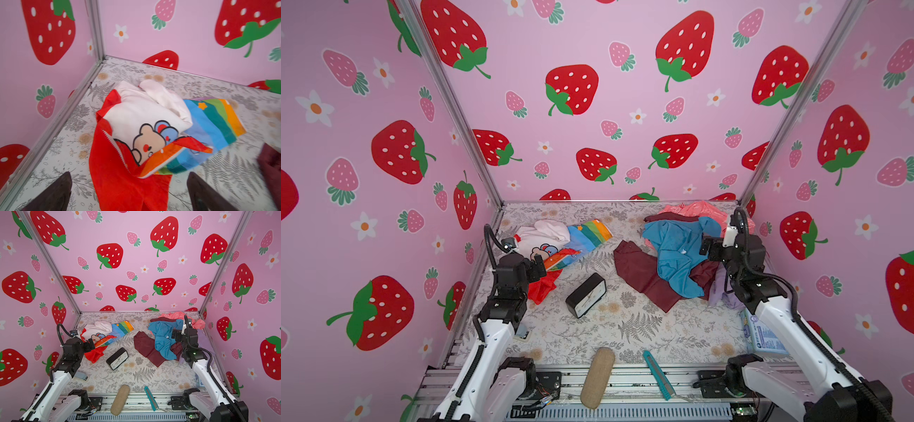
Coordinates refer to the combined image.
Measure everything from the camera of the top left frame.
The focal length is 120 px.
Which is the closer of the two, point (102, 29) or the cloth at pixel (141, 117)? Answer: That's the cloth at pixel (141, 117).
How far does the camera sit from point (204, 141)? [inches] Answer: I'd say 12.2 inches.
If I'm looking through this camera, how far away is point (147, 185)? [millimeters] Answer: I'd estimate 238 millimeters.
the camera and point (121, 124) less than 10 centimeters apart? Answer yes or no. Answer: no
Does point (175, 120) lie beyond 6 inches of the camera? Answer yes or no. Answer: yes
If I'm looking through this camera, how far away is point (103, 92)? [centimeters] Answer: Close to 39.4 centimeters.
